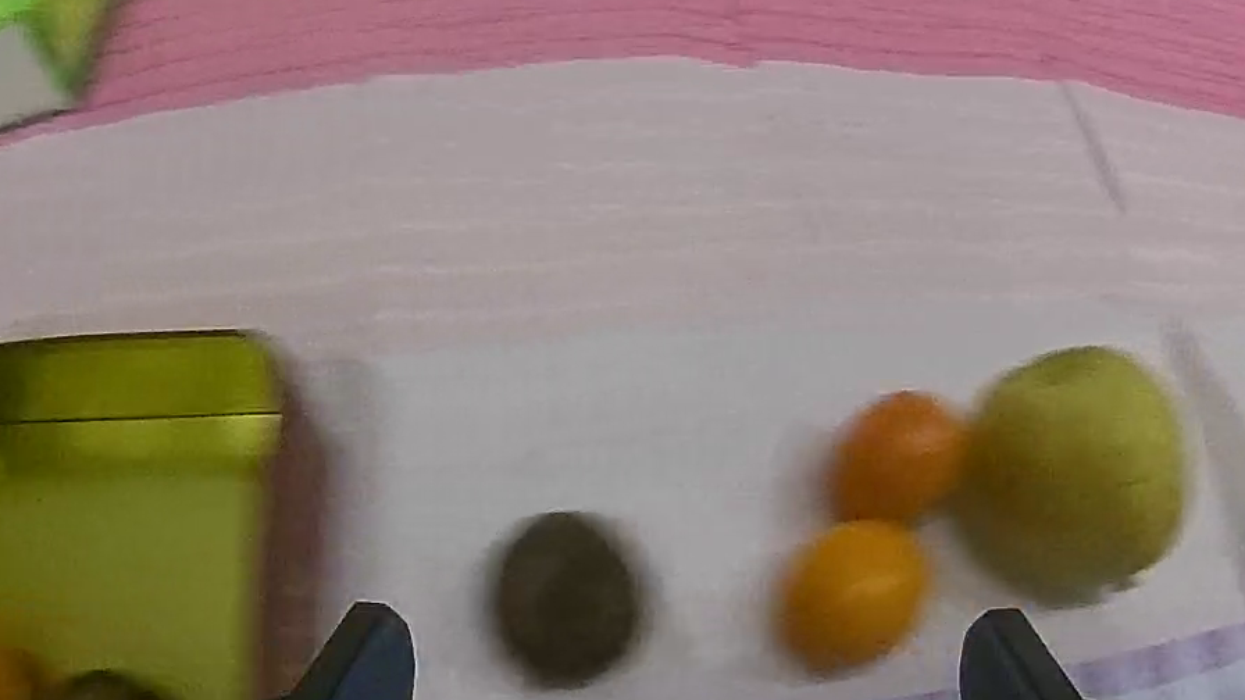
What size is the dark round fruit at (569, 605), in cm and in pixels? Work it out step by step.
Real size ≈ 4.2 cm
Opposite edges: (522, 525), (608, 671)
Apparent size = sqrt((608 - 522)^2 + (671 - 525)^2) = 169 px
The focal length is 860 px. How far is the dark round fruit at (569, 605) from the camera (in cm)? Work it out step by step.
Distance from the camera = focal length * real size / apparent size = 860 * 4.2 / 169 = 21.4 cm
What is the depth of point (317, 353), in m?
0.26
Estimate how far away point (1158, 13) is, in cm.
41.0
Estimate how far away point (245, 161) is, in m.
0.29
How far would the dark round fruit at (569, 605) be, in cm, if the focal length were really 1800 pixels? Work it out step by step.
Distance from the camera = focal length * real size / apparent size = 1800 * 4.2 / 169 = 44.7 cm
